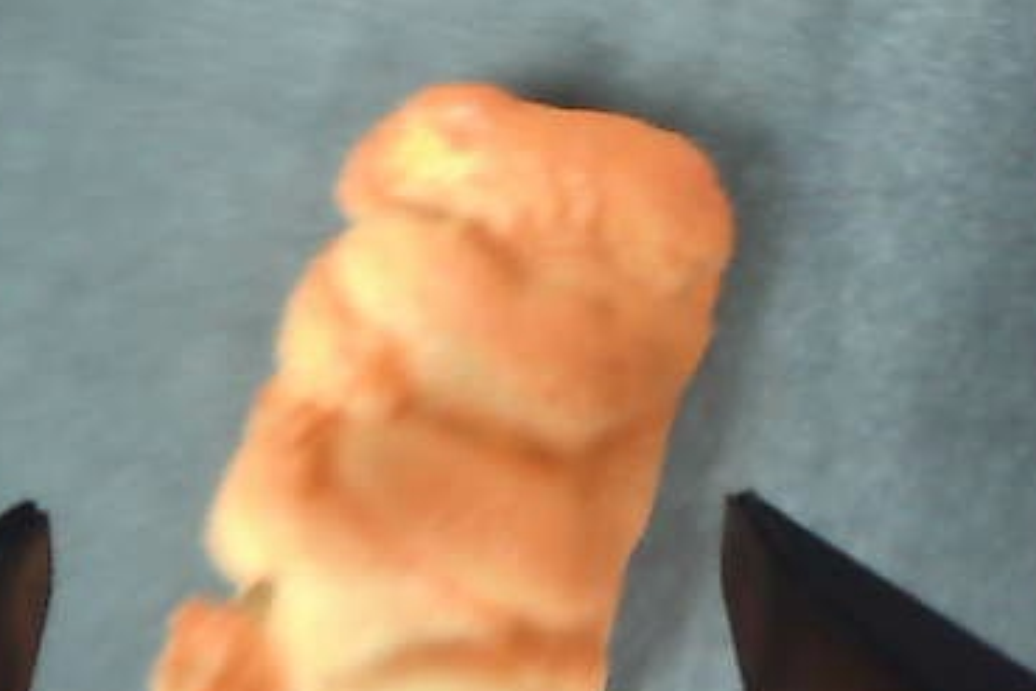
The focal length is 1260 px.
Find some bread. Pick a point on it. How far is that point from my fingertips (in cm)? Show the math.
Where the fingertips would meet: at (393, 539), depth ≈ 12.3 cm
Bread: at (446, 496), depth ≈ 16.0 cm
Forward = object depth − fingertip depth = 16.0 − 12.3 = 3.7 cm
Right of the fingertips ≈ 0.7 cm
Down from the fingertips ≈ 0.3 cm
Distance = √(forward² + right² + down²) = √(3.7² + 0.7² + 0.3²) = 3.8 cm
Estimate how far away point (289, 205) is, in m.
0.212
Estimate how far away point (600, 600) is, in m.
0.162
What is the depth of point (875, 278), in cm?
18.8
